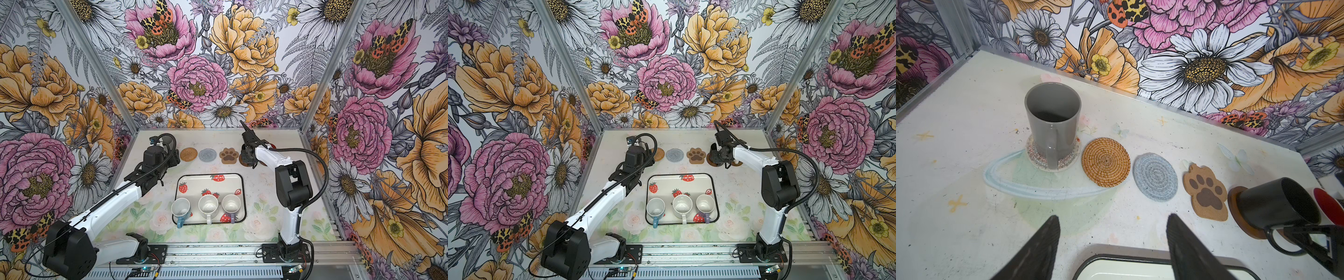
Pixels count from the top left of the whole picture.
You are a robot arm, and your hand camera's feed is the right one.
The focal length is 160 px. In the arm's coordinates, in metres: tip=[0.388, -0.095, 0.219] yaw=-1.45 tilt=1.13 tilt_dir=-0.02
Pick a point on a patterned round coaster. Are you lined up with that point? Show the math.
Patterned round coaster: at (1065, 162)
Going straight down, the gripper lands at: (1076, 248)
Error right in the image ≈ -0.040 m
Error up in the image ≈ 0.133 m
Image right, in the arm's axes = (cos(yaw), sin(yaw)) = (cos(-1.45), sin(-1.45)) = (0.121, -0.993)
Image up, in the arm's axes = (-sin(yaw), cos(yaw)) = (0.993, 0.121)
Move = error right × image right + error up × image up = -0.040 × (0.121, -0.993) + 0.133 × (0.993, 0.121) = (0.127, 0.056) m
New position = tip + move = (0.388, -0.095) + (0.127, 0.056) = (0.515, -0.039) m
Distance to move = √(0.127² + 0.056²) = 0.139 m
Lined up (within 0.02 m)? 0.139 ≥ 0.02, so no
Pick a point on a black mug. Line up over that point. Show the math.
Black mug: at (1274, 206)
Going straight down, the gripper lands at: (1076, 248)
Error right in the image ≈ 0.364 m
Error up in the image ≈ 0.059 m
Image right, in the arm's axes = (cos(yaw), sin(yaw)) = (cos(-1.45), sin(-1.45)) = (0.121, -0.993)
Image up, in the arm's axes = (-sin(yaw), cos(yaw)) = (0.993, 0.121)
Move = error right × image right + error up × image up = 0.364 × (0.121, -0.993) + 0.059 × (0.993, 0.121) = (0.103, -0.354) m
New position = tip + move = (0.388, -0.095) + (0.103, -0.354) = (0.491, -0.449) m
Distance to move = √(0.103² + (-0.354)²) = 0.369 m
Lined up already (within 0.02 m)? 0.369 ≥ 0.02, so no
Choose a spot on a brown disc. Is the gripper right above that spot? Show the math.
Brown disc: at (1232, 200)
Going straight down, the gripper lands at: (1076, 248)
Error right in the image ≈ 0.357 m
Error up in the image ≈ 0.089 m
Image right, in the arm's axes = (cos(yaw), sin(yaw)) = (cos(-1.45), sin(-1.45)) = (0.121, -0.993)
Image up, in the arm's axes = (-sin(yaw), cos(yaw)) = (0.993, 0.121)
Move = error right × image right + error up × image up = 0.357 × (0.121, -0.993) + 0.089 × (0.993, 0.121) = (0.132, -0.344) m
New position = tip + move = (0.388, -0.095) + (0.132, -0.344) = (0.520, -0.439) m
Distance to move = √(0.132² + (-0.344)²) = 0.368 m
Lined up (within 0.02 m)? 0.368 ≥ 0.02, so no
